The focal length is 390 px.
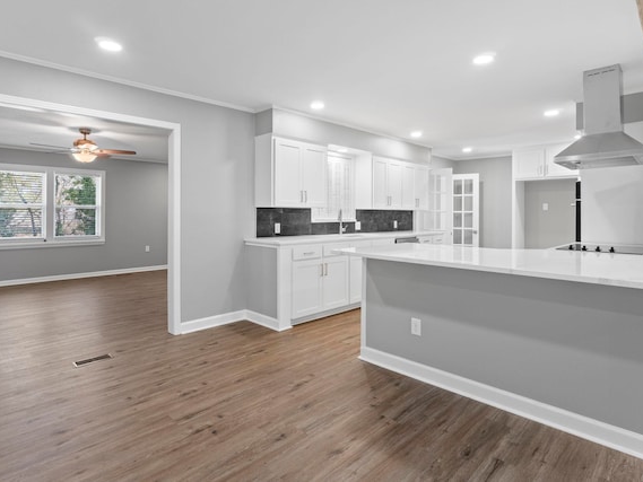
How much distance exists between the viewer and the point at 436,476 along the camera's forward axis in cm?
187

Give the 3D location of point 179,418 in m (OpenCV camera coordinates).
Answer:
(-0.87, 1.09, 2.40)

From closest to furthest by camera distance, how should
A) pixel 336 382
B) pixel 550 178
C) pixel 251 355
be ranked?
pixel 336 382
pixel 251 355
pixel 550 178

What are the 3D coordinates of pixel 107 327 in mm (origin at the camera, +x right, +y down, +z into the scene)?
(-2383, 971, 4345)

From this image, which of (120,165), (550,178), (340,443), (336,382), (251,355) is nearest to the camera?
(340,443)

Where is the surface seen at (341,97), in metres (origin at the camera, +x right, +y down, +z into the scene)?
(0.21, -1.49, 4.09)

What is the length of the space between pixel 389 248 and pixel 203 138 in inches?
91.6

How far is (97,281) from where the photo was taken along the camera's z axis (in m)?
7.28

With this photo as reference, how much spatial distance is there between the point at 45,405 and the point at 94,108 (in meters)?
2.40

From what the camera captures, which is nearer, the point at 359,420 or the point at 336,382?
the point at 359,420

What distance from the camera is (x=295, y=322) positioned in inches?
173

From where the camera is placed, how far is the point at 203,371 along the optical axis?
3.11 metres

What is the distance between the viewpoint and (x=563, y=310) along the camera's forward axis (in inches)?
90.3

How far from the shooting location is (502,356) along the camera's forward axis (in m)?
2.54

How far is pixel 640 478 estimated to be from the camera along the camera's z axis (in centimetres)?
185

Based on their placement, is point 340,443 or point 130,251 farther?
point 130,251

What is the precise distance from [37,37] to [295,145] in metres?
2.57

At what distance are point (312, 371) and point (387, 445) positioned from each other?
1.08 meters

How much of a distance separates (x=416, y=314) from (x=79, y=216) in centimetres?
730

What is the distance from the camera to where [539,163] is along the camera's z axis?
6.56 metres

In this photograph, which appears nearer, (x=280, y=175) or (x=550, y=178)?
(x=280, y=175)

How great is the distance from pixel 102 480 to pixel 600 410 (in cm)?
258

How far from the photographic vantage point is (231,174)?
4414mm
